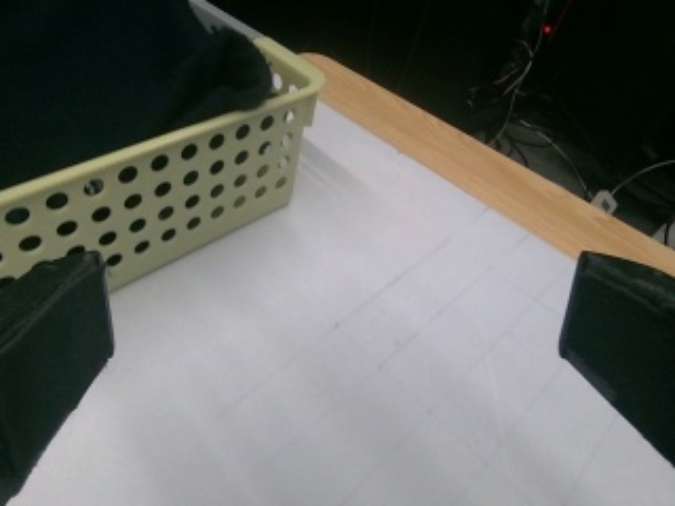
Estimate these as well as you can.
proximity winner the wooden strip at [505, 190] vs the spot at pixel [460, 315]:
The spot at pixel [460, 315]
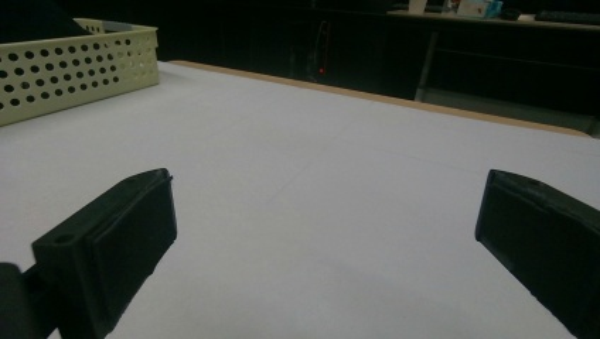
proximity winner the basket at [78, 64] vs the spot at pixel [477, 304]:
The spot at pixel [477, 304]
